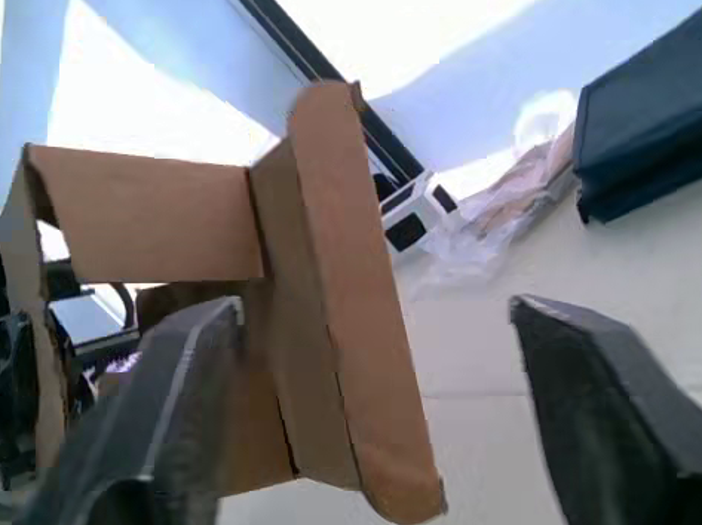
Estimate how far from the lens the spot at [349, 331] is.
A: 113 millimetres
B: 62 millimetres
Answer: A
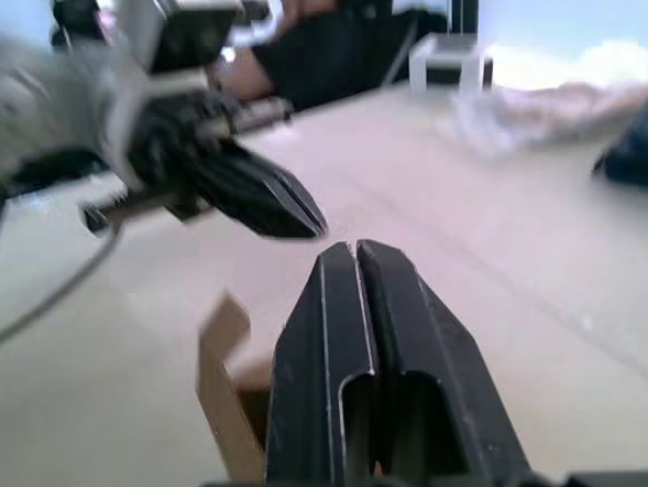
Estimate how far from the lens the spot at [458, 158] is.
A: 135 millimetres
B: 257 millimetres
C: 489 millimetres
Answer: C
